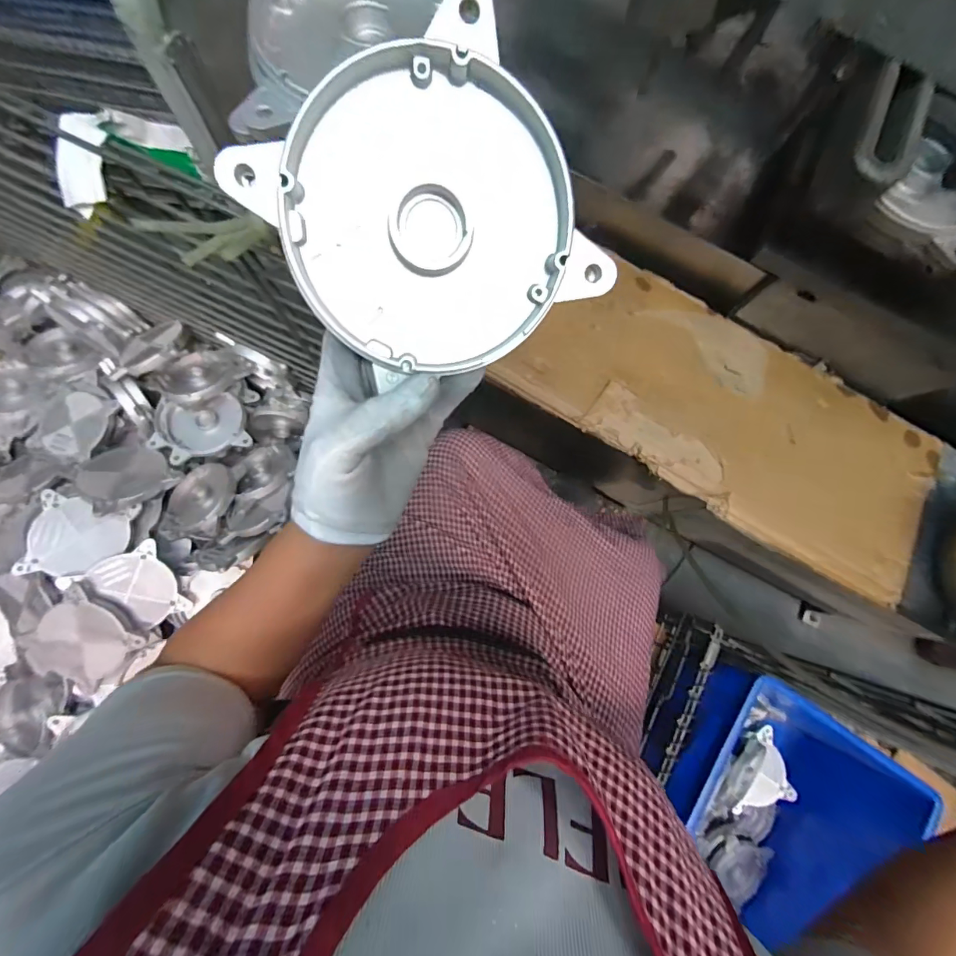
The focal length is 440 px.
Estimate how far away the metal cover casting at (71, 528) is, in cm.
76.0
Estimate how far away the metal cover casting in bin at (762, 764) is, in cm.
102.2
